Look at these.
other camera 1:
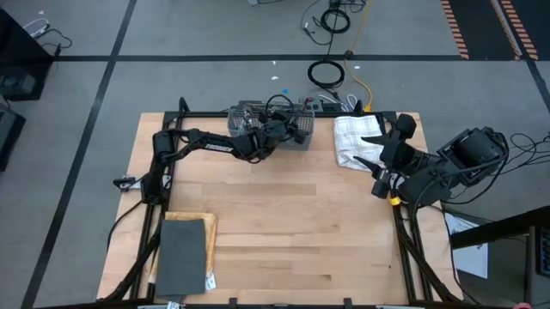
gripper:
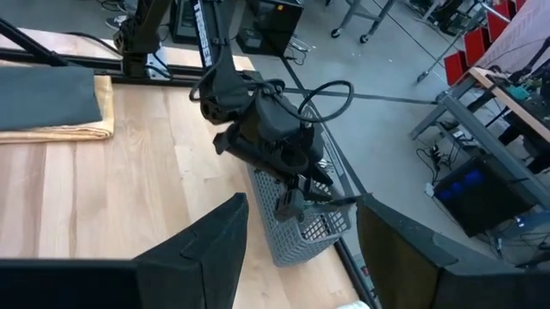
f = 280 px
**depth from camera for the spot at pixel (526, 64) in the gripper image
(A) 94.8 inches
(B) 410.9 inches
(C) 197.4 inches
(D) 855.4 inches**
(A)

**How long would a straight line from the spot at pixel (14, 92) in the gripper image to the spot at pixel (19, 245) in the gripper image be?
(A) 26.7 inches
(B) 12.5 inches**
(B)

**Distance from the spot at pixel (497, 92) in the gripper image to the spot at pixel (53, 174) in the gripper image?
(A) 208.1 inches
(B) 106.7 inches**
(B)

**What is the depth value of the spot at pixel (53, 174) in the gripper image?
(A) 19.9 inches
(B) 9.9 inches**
(A)

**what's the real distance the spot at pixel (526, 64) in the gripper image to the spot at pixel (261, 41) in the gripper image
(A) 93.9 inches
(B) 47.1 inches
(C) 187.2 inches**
(A)

